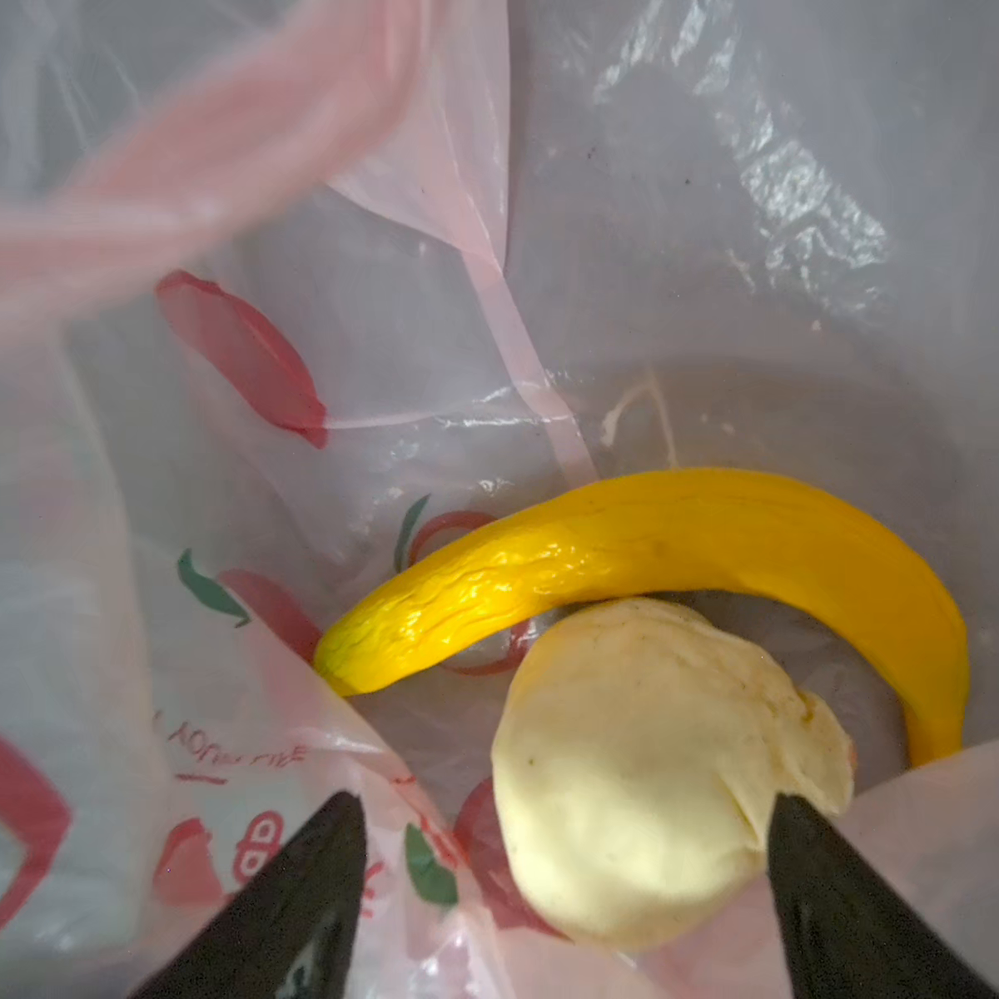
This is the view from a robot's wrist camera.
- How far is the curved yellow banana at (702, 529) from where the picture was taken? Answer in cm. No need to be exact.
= 14
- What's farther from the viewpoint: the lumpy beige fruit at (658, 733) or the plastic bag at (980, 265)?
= plastic bag
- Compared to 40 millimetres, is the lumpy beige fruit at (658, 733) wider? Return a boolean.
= true
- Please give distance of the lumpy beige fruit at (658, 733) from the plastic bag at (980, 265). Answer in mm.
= 138
